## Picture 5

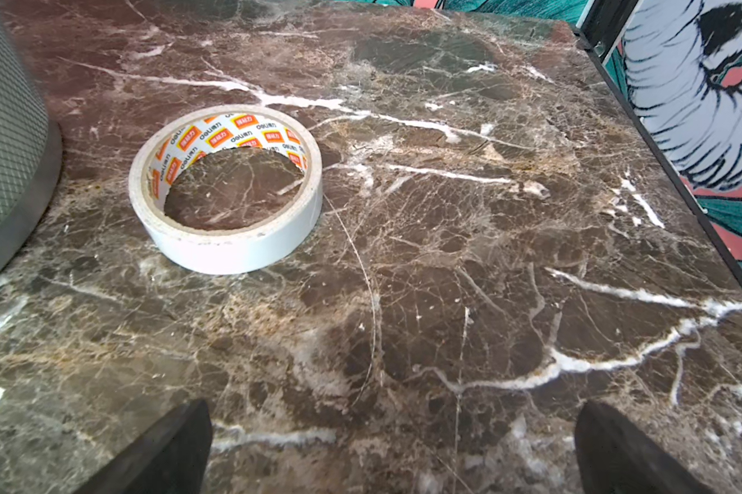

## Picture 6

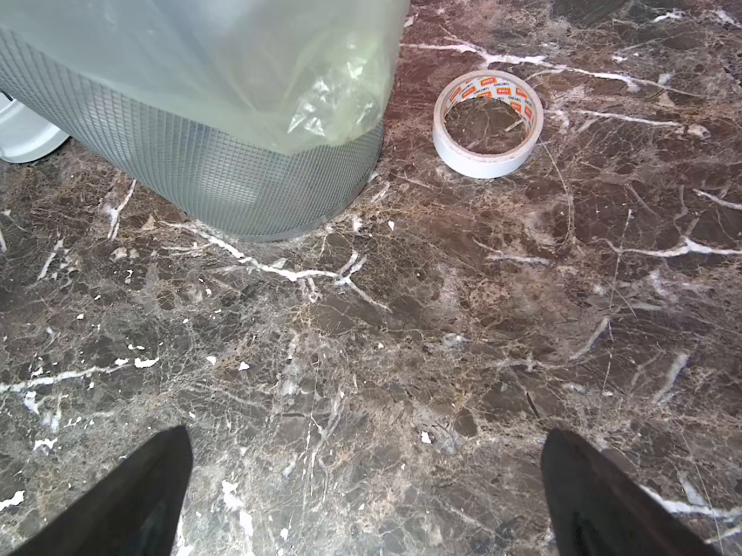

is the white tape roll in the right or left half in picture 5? left
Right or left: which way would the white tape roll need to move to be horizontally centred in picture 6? left
